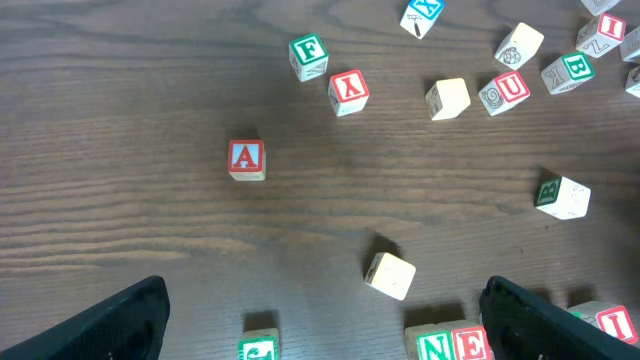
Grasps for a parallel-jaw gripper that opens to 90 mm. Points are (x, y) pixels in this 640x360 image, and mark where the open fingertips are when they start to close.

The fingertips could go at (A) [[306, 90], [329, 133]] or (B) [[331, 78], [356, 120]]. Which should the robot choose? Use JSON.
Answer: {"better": "B", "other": "misses"}

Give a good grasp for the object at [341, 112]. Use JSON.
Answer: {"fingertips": [[345, 133], [347, 67]]}

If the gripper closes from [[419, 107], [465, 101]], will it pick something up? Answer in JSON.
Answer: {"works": true}

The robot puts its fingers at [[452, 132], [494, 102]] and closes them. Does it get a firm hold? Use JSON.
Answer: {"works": false, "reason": "slips"}

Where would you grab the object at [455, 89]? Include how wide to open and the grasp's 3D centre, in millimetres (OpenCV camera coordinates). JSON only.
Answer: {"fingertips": [[430, 72], [450, 138]], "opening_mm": 76, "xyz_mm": [124, -80, 340]}

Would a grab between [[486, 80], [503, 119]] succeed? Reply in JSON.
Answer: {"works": true}

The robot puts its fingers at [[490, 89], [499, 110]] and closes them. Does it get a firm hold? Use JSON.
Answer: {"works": false, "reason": "too_narrow"}

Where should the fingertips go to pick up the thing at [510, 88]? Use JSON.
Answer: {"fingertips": [[486, 74], [507, 124]]}

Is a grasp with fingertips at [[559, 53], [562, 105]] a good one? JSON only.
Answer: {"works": true}

